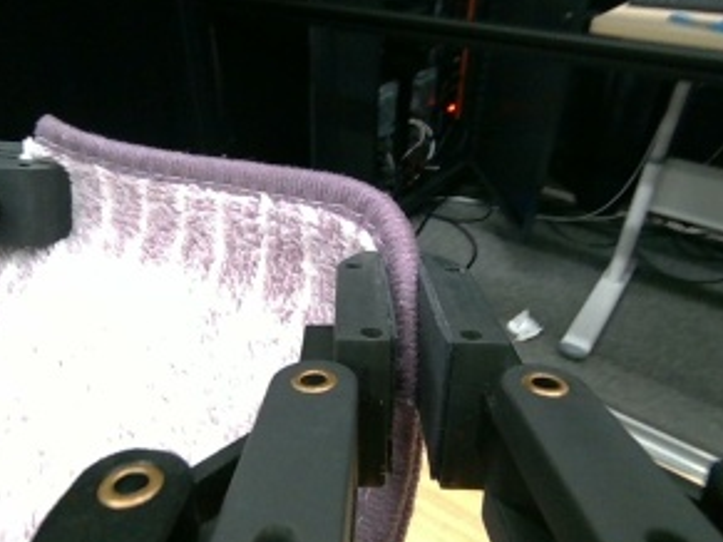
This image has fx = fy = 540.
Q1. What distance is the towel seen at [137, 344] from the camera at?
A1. 0.13 metres

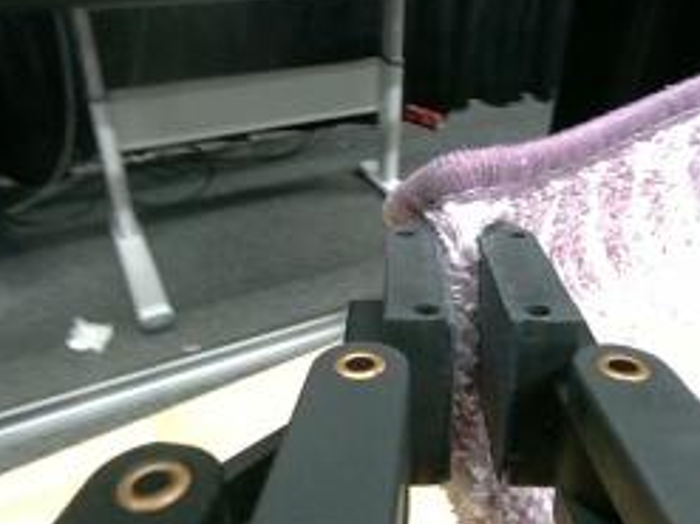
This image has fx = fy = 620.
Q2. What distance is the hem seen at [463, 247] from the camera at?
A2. 0.10 metres

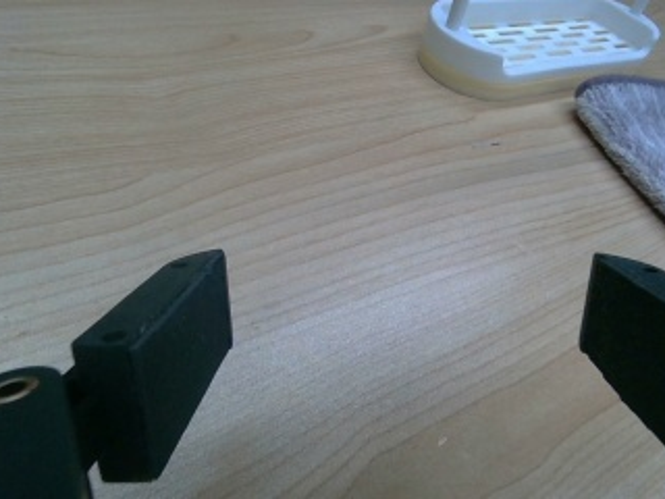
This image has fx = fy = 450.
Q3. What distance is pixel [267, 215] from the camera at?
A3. 0.17 metres

